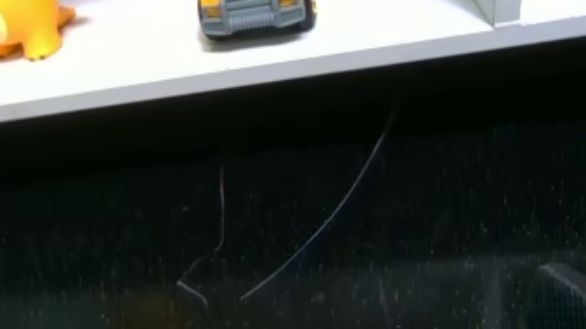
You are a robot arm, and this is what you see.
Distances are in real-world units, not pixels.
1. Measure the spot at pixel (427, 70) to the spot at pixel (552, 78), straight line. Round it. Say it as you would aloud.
eight centimetres
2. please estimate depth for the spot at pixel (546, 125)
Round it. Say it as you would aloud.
thirty-six centimetres
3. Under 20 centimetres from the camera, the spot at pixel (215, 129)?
no
